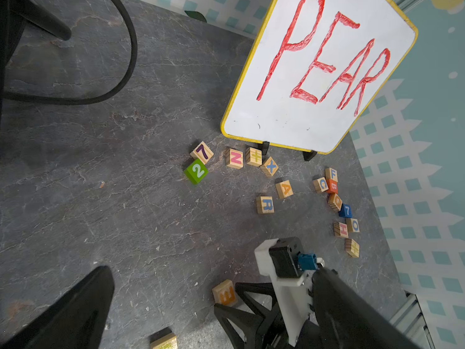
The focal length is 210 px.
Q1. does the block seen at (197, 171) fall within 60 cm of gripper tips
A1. yes

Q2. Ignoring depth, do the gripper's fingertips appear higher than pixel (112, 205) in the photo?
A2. no

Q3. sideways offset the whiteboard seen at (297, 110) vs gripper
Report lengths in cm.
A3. right by 16.7

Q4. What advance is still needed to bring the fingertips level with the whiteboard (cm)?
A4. 34.2

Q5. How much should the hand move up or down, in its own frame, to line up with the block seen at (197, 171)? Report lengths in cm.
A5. down by 8.0

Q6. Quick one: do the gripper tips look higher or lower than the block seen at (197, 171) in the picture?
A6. lower

